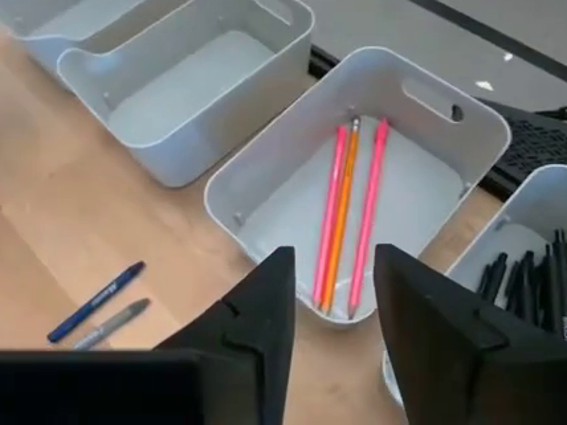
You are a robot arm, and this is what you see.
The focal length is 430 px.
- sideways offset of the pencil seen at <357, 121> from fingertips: right 1.9 inches
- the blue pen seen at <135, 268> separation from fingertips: 11.1 inches
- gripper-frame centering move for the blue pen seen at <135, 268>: left 5.4 inches / down 5.0 inches
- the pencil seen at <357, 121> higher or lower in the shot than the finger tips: higher
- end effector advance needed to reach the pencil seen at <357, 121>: 11.7 inches
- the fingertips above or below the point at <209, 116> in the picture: below
